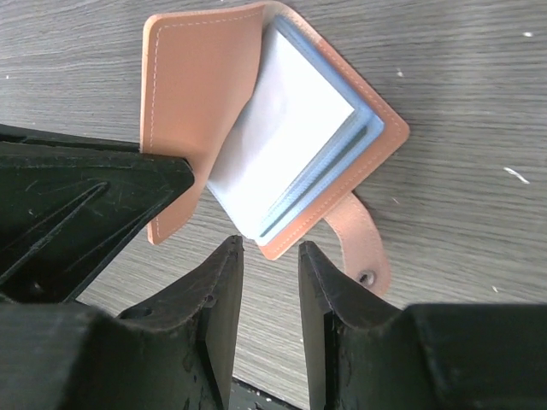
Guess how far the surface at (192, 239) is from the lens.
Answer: 10.0 inches
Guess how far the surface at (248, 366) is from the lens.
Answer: 10.4 inches
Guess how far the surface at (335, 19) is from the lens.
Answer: 6.3 inches
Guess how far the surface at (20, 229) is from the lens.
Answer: 5.0 inches
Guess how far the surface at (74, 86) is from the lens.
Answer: 10.7 inches
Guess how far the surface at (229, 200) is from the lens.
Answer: 8.0 inches
